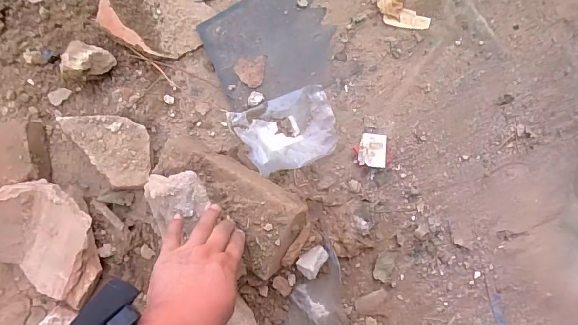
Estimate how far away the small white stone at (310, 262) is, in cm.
54.2
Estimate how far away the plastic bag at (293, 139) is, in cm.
61.6
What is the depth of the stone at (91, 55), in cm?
58.2
